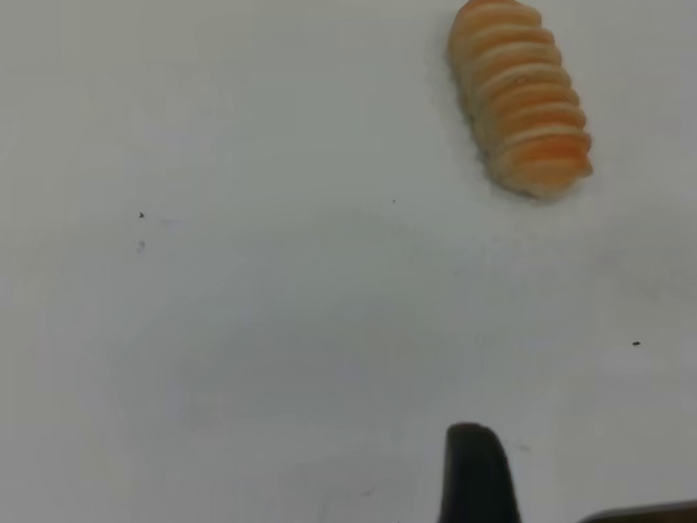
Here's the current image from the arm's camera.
Which is at less depth: the point at 272,520 or the point at 237,30?
point at 272,520
Quick one: the point at 386,286 or the point at 456,516, which is farther out from the camera?
point at 386,286
Estimate the distance between the camera and the point at 48,464. Give it in mm. Digits only.
410
Tell me the distance from the viewpoint to the point at 377,125. Give it in mm. Digits only.
533
Need depth of the point at 44,114 from the camera. Give it in mm. Digits only.
536
Tell me the distance between the point at 48,464 and the point at 456,516. Give it in mm. Digits only.
359
